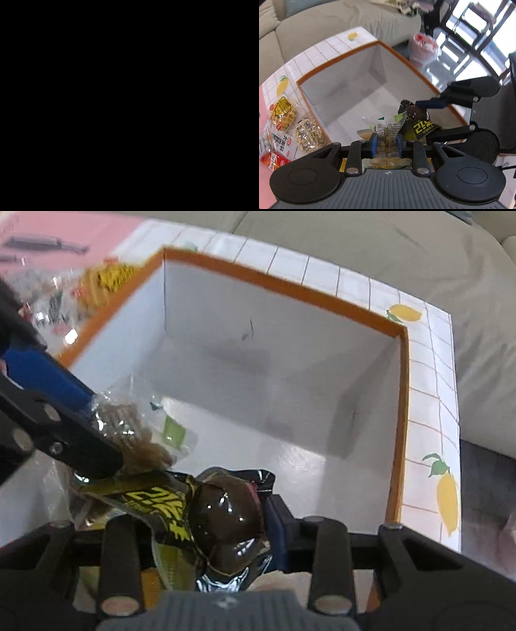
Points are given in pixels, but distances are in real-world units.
The distance from point <511, 462> to point <485, 629> is 107 centimeters.
Relative to the camera, point <187, 304> sits at a depth of 31 centimeters.
Looking at point <88, 541> and point <511, 462>, what sits nearer the lens is point <88, 541>.
